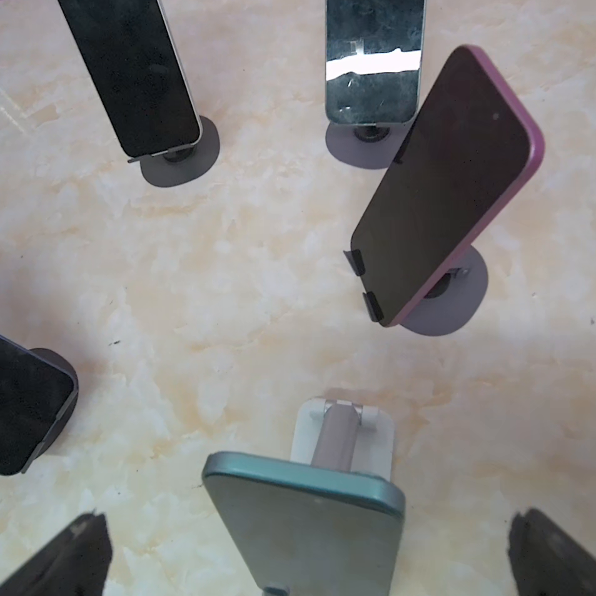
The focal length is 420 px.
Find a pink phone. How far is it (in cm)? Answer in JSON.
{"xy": [449, 180], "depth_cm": 20.7}
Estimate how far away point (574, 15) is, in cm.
40.6
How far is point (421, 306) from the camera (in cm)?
31.3
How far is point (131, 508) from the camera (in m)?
0.29
